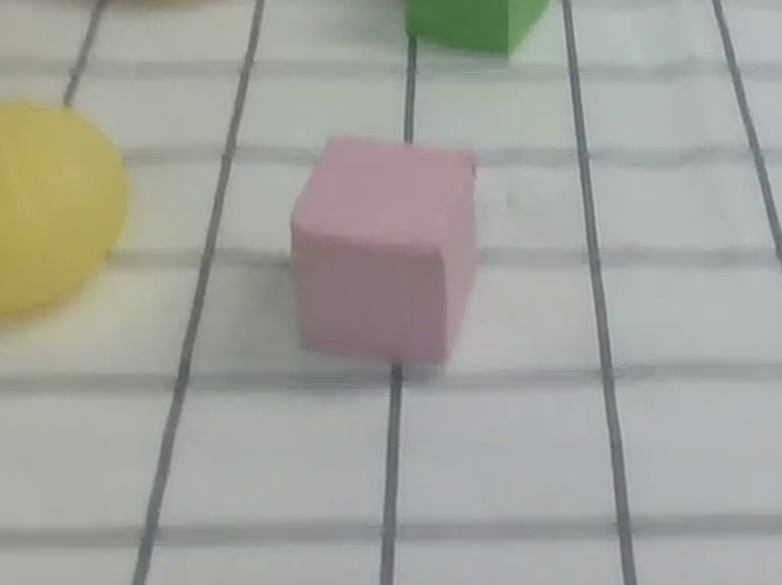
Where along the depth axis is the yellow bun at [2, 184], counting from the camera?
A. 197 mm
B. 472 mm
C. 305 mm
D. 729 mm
C. 305 mm
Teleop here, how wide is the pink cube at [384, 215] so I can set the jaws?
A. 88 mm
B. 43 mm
B. 43 mm
